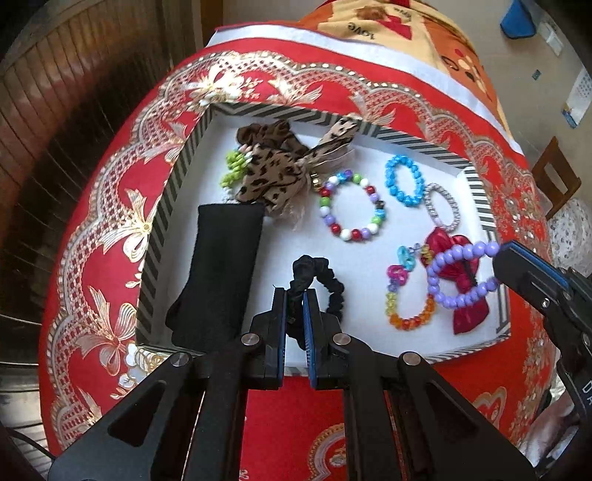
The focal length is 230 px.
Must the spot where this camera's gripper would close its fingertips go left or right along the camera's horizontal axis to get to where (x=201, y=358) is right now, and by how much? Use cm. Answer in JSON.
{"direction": "left", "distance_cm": 3.4}

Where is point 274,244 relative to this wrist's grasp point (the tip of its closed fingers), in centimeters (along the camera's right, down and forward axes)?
(-1.5, -3.4, 5.3)

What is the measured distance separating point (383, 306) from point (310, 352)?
12.1cm

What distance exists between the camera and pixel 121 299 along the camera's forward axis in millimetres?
149

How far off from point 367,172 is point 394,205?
4.5cm

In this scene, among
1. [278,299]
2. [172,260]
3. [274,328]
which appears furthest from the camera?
[172,260]

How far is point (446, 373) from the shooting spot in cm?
15.8

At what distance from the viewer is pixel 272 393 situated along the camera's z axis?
14.2cm

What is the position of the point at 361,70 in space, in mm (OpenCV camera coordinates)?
(104, -261, 263)

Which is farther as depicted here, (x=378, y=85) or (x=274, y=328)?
(x=378, y=85)

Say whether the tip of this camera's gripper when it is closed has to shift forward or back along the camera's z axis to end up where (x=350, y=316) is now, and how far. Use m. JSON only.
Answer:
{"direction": "forward", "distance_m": 0.039}

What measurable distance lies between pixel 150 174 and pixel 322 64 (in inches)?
10.88

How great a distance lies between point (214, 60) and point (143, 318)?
0.354 metres

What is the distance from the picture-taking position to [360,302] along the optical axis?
17.5 centimetres

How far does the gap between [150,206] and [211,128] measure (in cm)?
10.0

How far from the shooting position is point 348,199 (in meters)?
0.209

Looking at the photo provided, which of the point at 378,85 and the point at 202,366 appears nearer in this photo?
the point at 202,366

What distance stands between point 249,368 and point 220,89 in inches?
12.73

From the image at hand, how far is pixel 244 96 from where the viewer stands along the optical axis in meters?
0.254

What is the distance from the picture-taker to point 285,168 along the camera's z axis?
6.69 inches

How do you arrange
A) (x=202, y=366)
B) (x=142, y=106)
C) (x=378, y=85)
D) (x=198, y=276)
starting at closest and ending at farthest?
(x=202, y=366) < (x=198, y=276) < (x=142, y=106) < (x=378, y=85)

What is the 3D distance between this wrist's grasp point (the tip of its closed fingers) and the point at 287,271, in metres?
0.048

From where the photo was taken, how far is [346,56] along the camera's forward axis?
0.865 feet

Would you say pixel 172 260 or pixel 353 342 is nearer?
pixel 353 342

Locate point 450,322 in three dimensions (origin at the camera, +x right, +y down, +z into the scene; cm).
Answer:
(15.6, 7.9, 17.7)

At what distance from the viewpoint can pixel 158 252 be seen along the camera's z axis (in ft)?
0.470

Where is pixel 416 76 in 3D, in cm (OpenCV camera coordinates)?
(20.6, -27.7, 26.3)
